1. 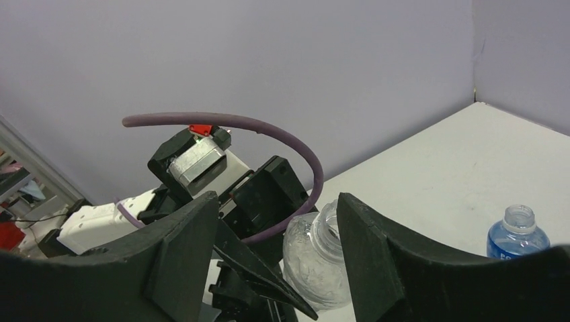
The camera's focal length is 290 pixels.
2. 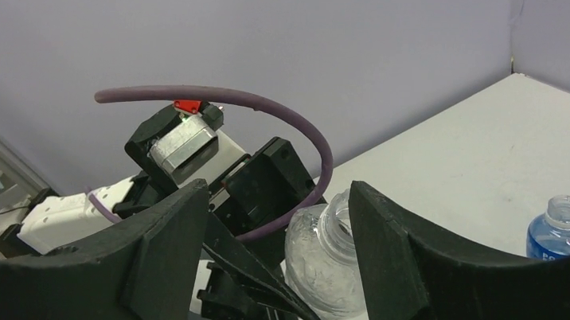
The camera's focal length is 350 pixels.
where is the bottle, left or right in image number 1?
Right
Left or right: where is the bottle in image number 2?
Right
